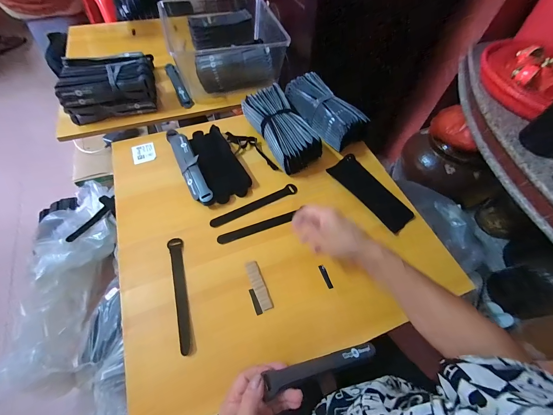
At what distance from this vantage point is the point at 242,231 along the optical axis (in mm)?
487

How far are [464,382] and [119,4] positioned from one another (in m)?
1.44

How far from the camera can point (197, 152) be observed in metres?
0.54

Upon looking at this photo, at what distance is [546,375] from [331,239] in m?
0.25

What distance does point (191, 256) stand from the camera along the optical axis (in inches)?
17.94

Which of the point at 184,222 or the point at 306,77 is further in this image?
the point at 306,77

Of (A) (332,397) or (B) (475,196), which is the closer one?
(A) (332,397)

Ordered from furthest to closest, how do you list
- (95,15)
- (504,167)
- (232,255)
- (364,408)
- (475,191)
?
1. (95,15)
2. (475,191)
3. (504,167)
4. (232,255)
5. (364,408)

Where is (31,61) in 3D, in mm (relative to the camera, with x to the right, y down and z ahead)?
(-1800, -1075, 1806)

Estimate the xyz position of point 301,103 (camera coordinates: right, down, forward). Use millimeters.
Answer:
(63, -255, 605)

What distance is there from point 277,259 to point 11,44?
2.47 m

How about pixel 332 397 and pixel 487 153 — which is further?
pixel 487 153

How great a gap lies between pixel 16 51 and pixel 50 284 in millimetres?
1998

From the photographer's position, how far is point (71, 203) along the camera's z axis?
2.995 ft

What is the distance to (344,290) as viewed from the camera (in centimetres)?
43.1

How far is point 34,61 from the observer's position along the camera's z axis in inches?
71.87

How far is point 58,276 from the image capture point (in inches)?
29.00

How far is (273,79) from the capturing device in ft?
2.23

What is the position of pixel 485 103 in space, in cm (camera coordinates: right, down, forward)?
(51.1, -25.5, 59.9)

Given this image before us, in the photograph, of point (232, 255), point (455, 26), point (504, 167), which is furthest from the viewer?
point (455, 26)

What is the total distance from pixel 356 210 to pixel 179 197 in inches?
14.63

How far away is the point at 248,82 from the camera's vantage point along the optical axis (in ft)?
2.24

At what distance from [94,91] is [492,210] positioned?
1327 mm
